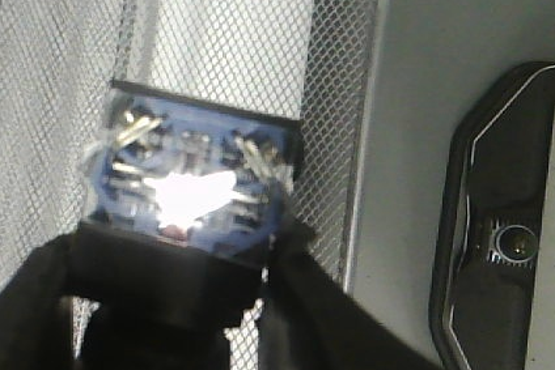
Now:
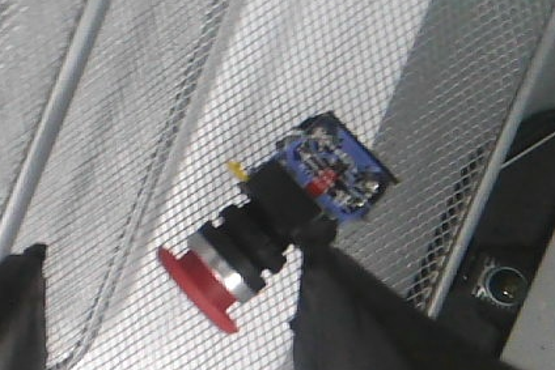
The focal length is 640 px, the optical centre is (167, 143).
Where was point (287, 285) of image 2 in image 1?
hidden
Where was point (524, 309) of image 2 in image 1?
[539, 261]
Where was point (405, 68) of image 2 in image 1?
[307, 76]
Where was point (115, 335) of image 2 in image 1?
out of view
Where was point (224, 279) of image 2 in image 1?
hidden
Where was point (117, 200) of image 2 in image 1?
hidden
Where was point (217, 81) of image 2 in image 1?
hidden
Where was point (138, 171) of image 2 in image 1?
hidden
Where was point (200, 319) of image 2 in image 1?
hidden
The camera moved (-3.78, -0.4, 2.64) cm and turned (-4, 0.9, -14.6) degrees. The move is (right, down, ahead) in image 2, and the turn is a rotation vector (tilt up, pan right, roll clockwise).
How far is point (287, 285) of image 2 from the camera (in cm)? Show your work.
Same point in image 1: hidden, so can't triangulate
Estimated depth: about 32.7 cm
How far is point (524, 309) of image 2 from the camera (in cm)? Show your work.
Same point in image 1: (539, 261)
Lens distortion: small
Without the rotation = (539, 261) rotated by (4, -0.9, 14.6) degrees = (485, 301)
Shift in x = 485 - 524 = -39 px
Pixels from centre = 485 - 167 = 318 px
Depth = (focal length * move right - pixels from centre * move ahead) / shift = (640 * (-3.78) - 318 * 2.64) / (-39) = (-2419.2 - 839.52) / (-39) = -3258.72 / (-39) = 83.6 cm
